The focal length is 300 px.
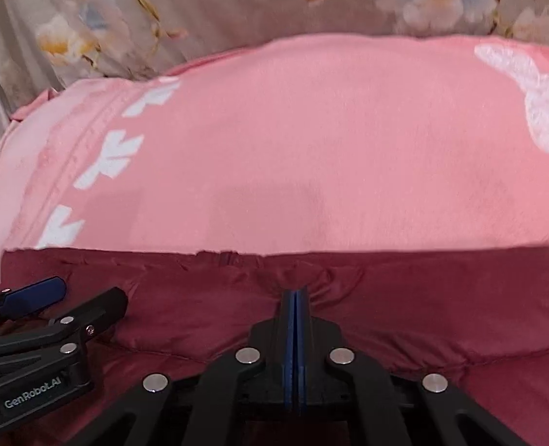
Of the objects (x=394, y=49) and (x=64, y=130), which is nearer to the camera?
(x=394, y=49)

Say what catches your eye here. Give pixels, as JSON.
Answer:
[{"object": "maroon puffer jacket", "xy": [442, 316]}]

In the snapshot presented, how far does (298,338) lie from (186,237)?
17.5cm

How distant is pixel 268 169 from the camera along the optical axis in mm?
271

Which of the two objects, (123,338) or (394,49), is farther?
(394,49)

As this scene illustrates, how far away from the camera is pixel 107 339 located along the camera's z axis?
5.78 inches

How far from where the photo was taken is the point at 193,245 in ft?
0.774

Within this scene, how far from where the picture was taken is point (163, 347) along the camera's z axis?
5.34 inches

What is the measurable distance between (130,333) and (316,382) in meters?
0.116

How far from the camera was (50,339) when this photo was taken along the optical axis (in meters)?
0.094

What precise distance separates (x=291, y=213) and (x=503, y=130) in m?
0.224

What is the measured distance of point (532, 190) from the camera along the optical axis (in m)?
0.175

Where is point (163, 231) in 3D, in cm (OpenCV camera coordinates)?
(-9.9, 0.8, 25.6)

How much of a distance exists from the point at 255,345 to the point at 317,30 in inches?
18.97

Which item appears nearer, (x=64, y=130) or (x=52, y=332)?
(x=52, y=332)

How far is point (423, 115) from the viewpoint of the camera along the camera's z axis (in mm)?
255

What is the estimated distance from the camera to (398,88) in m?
0.286

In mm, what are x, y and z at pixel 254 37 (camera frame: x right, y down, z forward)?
(-38, -311, 435)
